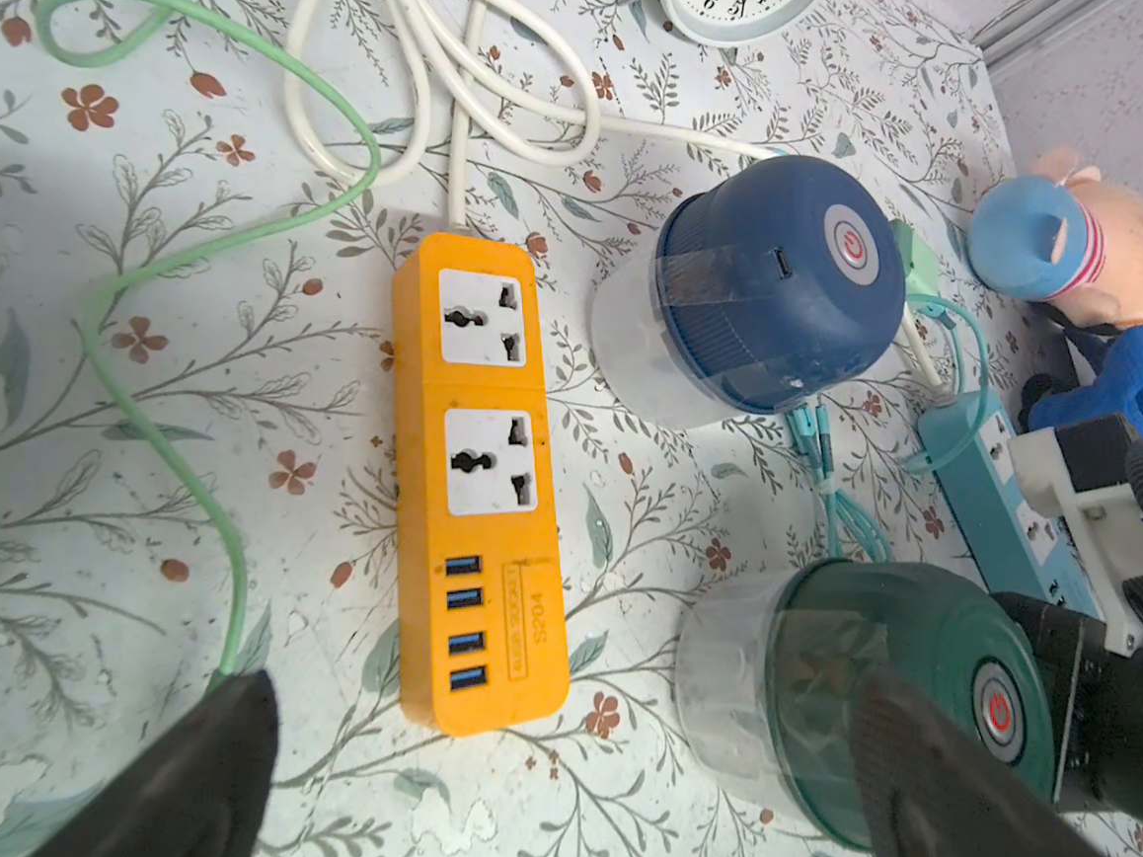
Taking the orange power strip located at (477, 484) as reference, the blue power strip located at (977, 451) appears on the right side in the photo.
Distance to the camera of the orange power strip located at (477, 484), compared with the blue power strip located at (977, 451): closer.
